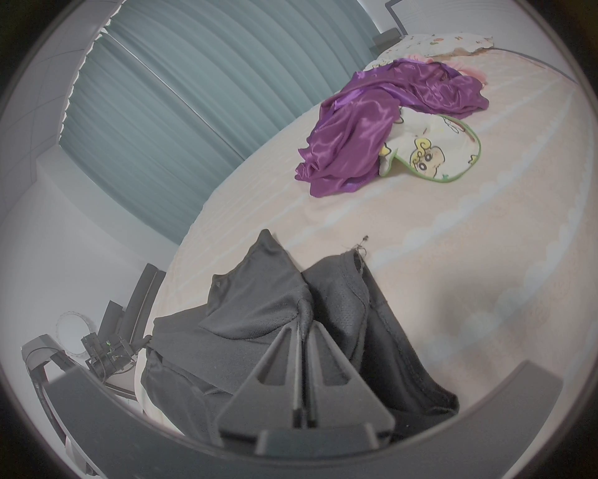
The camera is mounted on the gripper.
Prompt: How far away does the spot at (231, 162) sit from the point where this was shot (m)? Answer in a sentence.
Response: The z-distance from the camera to the spot at (231, 162) is 1.42 m.

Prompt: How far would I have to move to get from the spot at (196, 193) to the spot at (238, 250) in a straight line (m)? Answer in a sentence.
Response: distance from the spot at (196, 193) to the spot at (238, 250) is roughly 1.77 m

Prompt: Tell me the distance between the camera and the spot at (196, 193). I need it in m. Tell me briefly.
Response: The spot at (196, 193) is at a depth of 1.61 m.

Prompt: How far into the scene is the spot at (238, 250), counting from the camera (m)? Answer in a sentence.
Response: The camera sees the spot at (238, 250) at a depth of 0.28 m.

